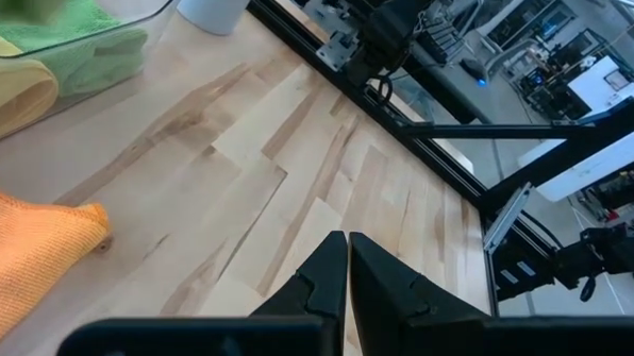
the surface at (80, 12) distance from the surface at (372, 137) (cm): 43
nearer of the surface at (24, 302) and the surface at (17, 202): surface at (24, 302)
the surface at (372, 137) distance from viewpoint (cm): 60
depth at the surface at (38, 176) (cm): 25
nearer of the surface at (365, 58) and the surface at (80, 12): surface at (80, 12)
